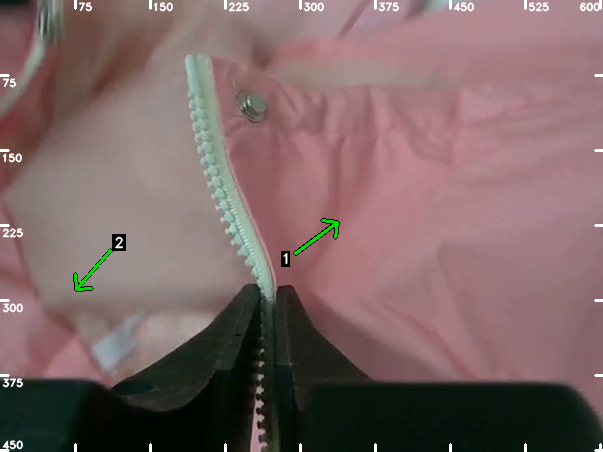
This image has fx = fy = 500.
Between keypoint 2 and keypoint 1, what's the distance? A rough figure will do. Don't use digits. sixteen centimetres
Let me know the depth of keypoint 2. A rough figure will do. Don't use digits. twenty-nine centimetres
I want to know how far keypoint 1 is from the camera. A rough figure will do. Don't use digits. thirty centimetres
